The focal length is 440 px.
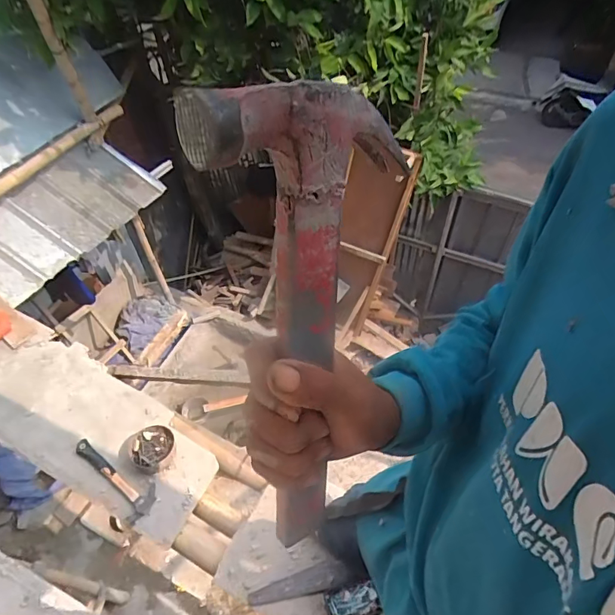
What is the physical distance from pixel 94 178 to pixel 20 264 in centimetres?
59.6

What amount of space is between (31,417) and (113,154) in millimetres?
1689

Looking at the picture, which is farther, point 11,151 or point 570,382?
point 11,151

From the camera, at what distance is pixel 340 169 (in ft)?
0.710

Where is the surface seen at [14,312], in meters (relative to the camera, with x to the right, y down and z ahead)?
(-1.057, 0.018, 1.604)

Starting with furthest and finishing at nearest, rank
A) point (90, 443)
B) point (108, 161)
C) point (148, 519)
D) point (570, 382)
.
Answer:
point (108, 161), point (90, 443), point (148, 519), point (570, 382)

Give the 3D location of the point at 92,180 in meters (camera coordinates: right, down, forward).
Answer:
(-1.163, -0.689, 2.401)

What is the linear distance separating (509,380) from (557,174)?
0.462 ft

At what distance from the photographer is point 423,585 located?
38.7cm

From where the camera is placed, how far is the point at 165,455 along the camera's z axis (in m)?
1.327

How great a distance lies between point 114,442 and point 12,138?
1.724m

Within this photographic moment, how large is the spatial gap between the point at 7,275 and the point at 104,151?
0.877 m

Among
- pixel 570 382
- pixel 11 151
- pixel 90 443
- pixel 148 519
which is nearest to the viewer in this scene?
pixel 570 382

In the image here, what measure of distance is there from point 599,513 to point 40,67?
105.17 inches

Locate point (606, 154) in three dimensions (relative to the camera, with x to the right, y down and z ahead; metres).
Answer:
(0.166, -0.085, 0.247)

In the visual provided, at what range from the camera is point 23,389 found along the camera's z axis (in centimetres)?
146.0

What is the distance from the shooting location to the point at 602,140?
0.253 meters

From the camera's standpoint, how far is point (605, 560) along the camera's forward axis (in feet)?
0.623

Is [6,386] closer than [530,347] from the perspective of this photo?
No

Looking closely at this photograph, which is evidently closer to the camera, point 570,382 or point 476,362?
point 570,382

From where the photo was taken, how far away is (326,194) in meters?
0.217

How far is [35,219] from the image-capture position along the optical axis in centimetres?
224.1

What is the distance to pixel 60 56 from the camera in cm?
202.6
